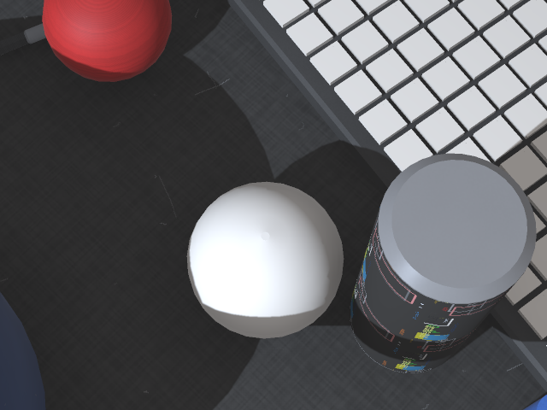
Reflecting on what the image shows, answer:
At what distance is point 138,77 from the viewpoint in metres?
0.509

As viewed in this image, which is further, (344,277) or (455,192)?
(344,277)

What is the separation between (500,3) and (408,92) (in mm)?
69

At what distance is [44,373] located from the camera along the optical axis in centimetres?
46.0

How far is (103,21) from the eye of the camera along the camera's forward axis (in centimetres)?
46.1

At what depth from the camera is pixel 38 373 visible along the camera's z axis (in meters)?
0.455

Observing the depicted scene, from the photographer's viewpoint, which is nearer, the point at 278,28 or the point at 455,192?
the point at 455,192

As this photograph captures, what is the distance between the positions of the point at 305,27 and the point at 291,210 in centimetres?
11.9

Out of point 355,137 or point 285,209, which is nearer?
point 285,209

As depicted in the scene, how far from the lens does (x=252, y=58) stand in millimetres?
513

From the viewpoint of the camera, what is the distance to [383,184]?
48.1 centimetres

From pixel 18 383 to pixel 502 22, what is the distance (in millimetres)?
280

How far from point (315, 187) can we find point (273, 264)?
88mm

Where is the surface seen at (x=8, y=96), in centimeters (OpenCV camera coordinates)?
(-12.9, -5.3, 50.6)

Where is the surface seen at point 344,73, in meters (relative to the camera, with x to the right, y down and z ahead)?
(0.034, -0.062, 0.493)

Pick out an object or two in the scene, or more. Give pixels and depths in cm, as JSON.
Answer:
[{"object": "ball", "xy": [265, 260], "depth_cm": 41.0}]

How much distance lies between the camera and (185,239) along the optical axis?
48.2 centimetres

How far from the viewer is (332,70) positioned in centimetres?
49.2
